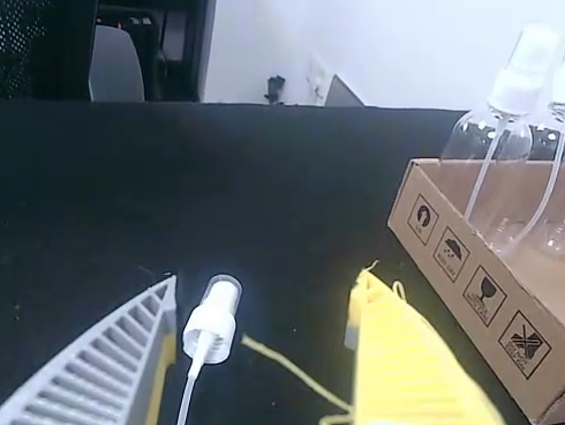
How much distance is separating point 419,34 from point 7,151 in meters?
1.051

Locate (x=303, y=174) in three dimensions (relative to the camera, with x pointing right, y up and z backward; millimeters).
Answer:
(16, 29, -406)

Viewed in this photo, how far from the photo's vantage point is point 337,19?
160.1 cm

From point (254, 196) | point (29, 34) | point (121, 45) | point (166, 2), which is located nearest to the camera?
point (254, 196)

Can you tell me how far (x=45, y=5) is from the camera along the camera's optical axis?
1.630 ft

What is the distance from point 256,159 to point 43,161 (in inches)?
6.19

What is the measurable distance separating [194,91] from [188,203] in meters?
1.821

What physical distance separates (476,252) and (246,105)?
10.52 inches

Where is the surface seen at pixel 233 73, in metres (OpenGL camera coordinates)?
(-0.190, 0.541, -2.022)

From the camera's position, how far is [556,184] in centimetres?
35.4

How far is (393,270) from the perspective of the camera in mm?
335

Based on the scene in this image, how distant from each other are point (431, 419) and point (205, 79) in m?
2.051

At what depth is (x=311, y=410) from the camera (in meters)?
0.244

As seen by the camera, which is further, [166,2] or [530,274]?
[166,2]

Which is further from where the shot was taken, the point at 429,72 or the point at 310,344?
the point at 429,72

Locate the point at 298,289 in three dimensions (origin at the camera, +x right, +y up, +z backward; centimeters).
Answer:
(0.9, -4.4, -30.4)

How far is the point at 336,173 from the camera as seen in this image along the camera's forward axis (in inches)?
16.38

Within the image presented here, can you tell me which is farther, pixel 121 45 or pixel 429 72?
pixel 429 72

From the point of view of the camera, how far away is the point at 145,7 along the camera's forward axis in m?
1.912

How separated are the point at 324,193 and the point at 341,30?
1.297 metres

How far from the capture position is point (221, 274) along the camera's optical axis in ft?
0.994

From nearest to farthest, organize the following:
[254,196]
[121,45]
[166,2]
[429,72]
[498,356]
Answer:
[498,356] < [254,196] < [121,45] < [429,72] < [166,2]

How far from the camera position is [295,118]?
479mm
